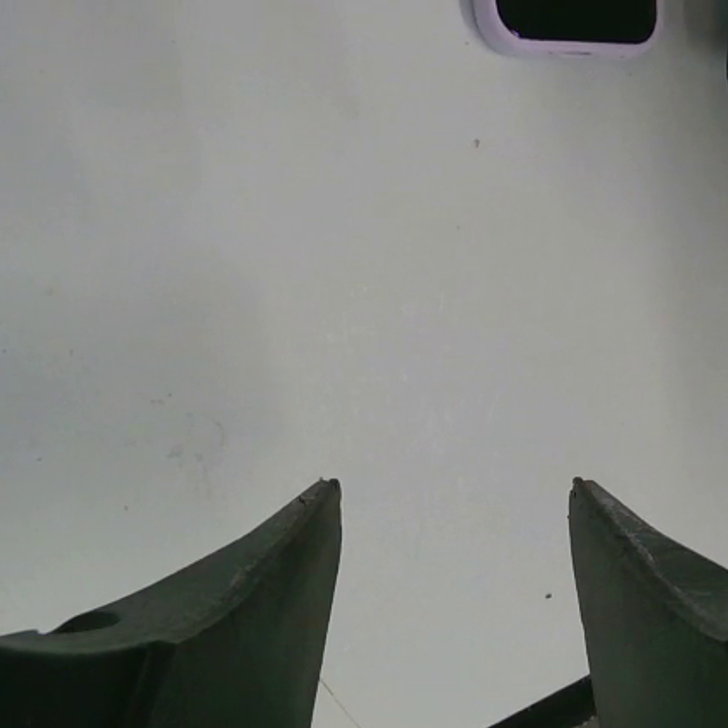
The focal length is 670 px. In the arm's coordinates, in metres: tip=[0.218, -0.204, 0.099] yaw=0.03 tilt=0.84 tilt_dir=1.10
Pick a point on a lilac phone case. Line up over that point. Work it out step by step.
Lilac phone case: pixel (499, 38)
Spot straight below the gripper: (331, 416)
Gap right in the picture ≈ 0.062 m
Gap up in the picture ≈ 0.126 m
Picture right, in the arm's axes = (cos(yaw), sin(yaw)) = (cos(0.03), sin(0.03)) = (1.000, 0.030)
Picture up, in the arm's axes = (-sin(yaw), cos(yaw)) = (-0.030, 1.000)
Move = gap right × picture right + gap up × picture up = 0.062 × (1.000, 0.030) + 0.126 × (-0.030, 1.000) = (0.058, 0.128) m
Target = tip + move = (0.218, -0.204) + (0.058, 0.128) = (0.276, -0.076) m
Distance to move = √(0.058² + 0.128²) = 0.141 m
Already lined up (within 0.02 m)? 0.141 ≥ 0.02, so no
